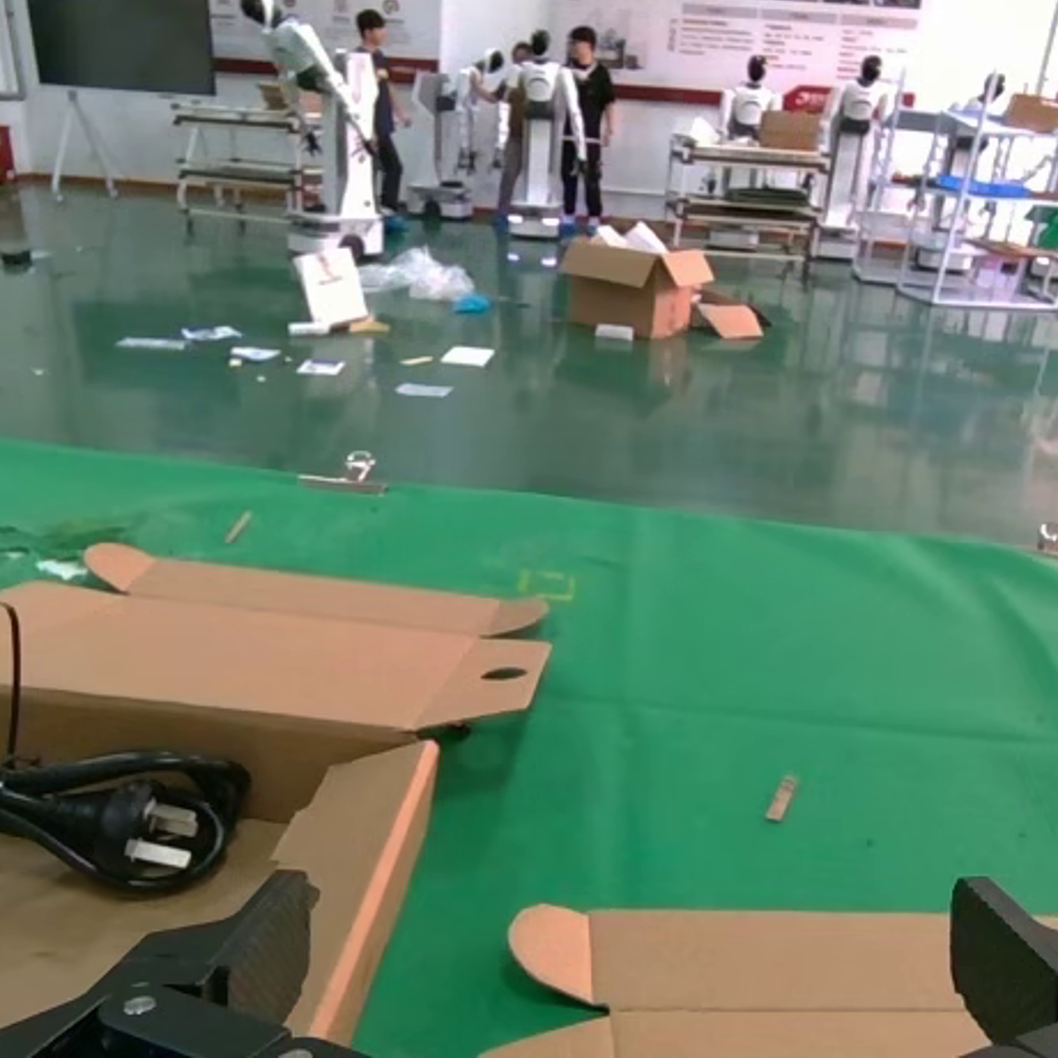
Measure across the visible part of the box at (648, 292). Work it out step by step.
Actual span: about 54.3 cm
Edge pixels: (571, 285), (690, 296)
Span in pixels = sqrt((690 - 571)^2 + (296 - 285)^2) = 120 px
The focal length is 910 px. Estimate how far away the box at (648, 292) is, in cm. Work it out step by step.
Depth = focal length * actual span / span in pixels = 910 * 54.3 / 120 = 411.8 cm
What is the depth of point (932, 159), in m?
4.892
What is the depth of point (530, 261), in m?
5.088
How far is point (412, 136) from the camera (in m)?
5.338
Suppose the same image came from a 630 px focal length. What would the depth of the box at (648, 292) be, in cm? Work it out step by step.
Depth = focal length * actual span / span in pixels = 630 * 54.3 / 120 = 285.1 cm
